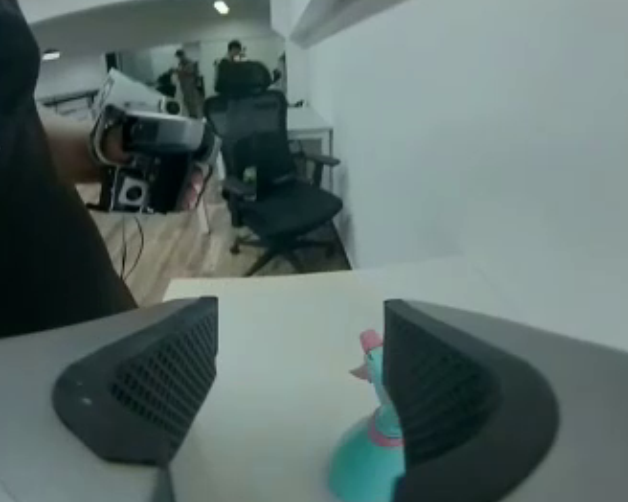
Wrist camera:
Is pixel (x=431, y=79) or is pixel (x=249, y=225) the farther one from the camera? Answer: I think pixel (x=249, y=225).
Could you work out the distance between pixel (x=500, y=173) and pixel (x=249, y=225)? Answer: Around 1.14 metres, point to point.
How much farther from the camera is pixel (x=156, y=284) than pixel (x=500, y=173)? Answer: That's about 1.16 metres.
What's the as-the-crow-flies distance from pixel (x=156, y=284) to pixel (x=175, y=190)? Answer: About 1.57 metres.
